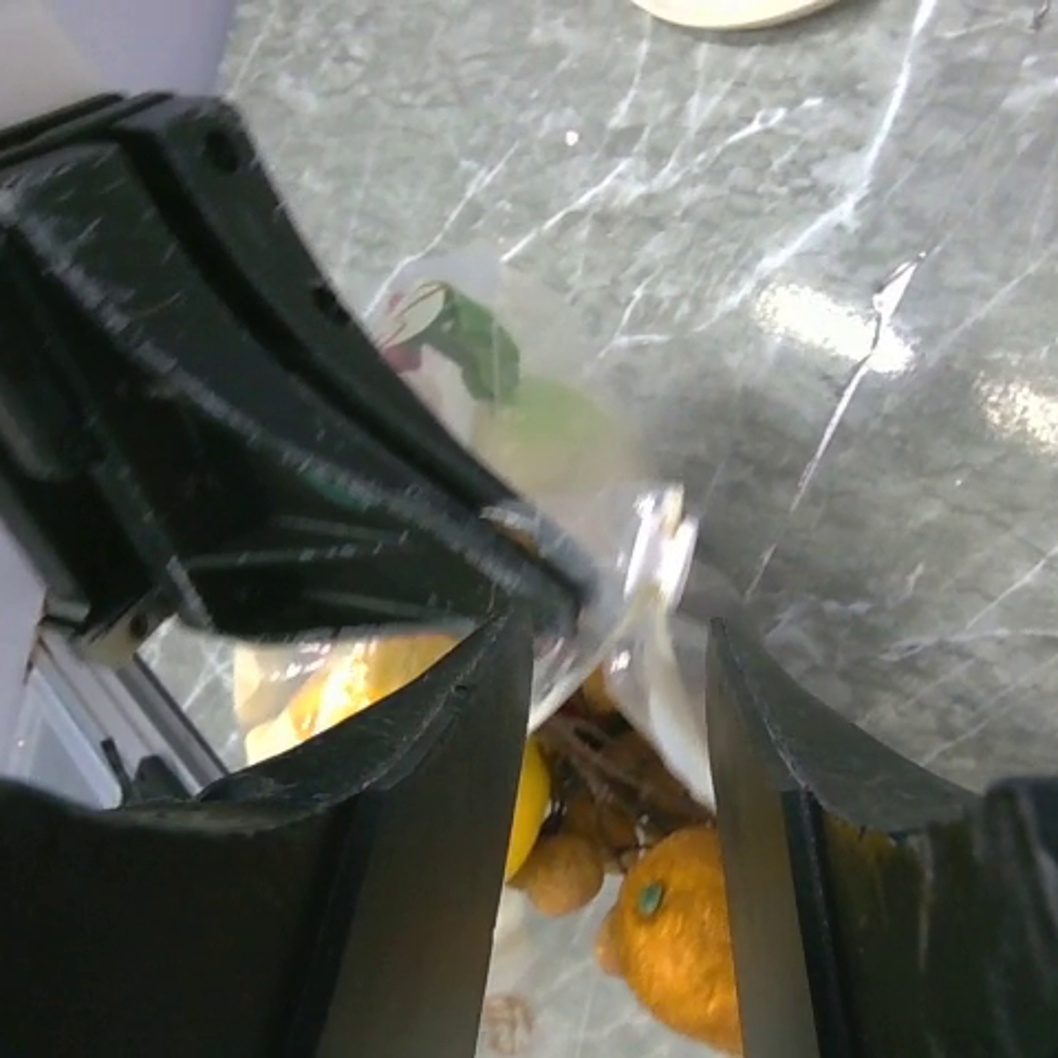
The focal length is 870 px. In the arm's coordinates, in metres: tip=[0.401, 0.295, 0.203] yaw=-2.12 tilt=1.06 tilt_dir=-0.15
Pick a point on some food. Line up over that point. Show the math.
Food: at (664, 937)
Where the gripper would land: (645, 628)
Offset right in the image ~ -0.028 m (measured parallel to the ground, though from here the point appears right of the landing spot)
Offset up in the image ~ -0.078 m
Image right, in the arm's axes = (cos(yaw), sin(yaw)) = (cos(-2.12), sin(-2.12)) = (-0.522, -0.853)
Image up, in the arm's axes = (-sin(yaw), cos(yaw)) = (0.853, -0.522)
Move = offset right * image right + offset up * image up = -0.028 * (-0.522, -0.853) + (-0.078) * (0.853, -0.522) = (-0.052, 0.065) m
Goal = tip + move = (0.401, 0.295) + (-0.052, 0.065) = (0.349, 0.360) m
Length of the move = sqrt((-0.052)**2 + 0.065**2) = 0.083 m
Lined up already (within 0.02 m)? 0.083 >= 0.02, so no
